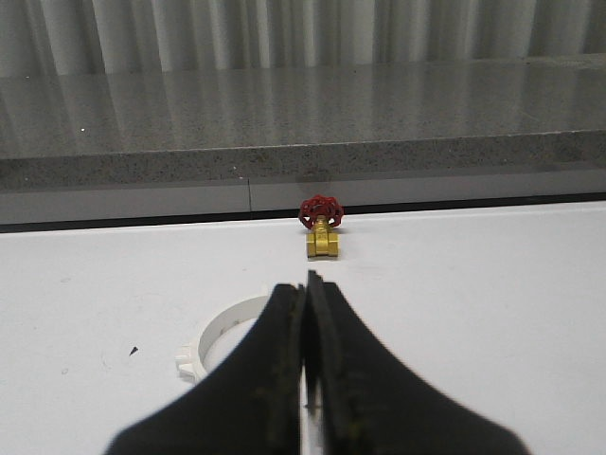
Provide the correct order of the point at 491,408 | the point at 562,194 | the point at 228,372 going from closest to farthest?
the point at 228,372, the point at 491,408, the point at 562,194

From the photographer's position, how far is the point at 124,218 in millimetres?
594

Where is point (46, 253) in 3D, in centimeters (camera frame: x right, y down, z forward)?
(-29.4, 5.4, 53.6)

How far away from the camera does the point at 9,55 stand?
1060 millimetres

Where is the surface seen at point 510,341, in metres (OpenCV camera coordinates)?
(0.165, 0.108, 0.374)

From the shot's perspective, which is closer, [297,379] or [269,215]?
[297,379]

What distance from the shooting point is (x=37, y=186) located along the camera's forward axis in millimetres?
562

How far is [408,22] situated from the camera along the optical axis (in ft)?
3.386

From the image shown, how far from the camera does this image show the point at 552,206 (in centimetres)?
59.4

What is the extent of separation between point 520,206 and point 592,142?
0.109 meters

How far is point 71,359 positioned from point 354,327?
0.359m

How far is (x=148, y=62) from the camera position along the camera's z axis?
108.6 cm

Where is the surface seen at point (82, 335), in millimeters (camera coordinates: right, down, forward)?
(-191, 111, 404)

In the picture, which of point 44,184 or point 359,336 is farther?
point 44,184

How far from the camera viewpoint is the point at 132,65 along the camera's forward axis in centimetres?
108.4

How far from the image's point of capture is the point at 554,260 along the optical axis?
0.482 meters

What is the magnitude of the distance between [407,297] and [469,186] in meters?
0.223

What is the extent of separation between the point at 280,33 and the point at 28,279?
2.431ft

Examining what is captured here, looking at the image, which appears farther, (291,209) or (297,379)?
(291,209)

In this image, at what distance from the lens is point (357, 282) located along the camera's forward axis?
1.512 ft

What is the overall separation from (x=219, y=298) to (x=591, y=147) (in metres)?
0.470

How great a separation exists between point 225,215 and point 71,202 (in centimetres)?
18.8

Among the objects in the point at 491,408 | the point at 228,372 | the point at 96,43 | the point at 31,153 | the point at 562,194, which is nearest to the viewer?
the point at 228,372
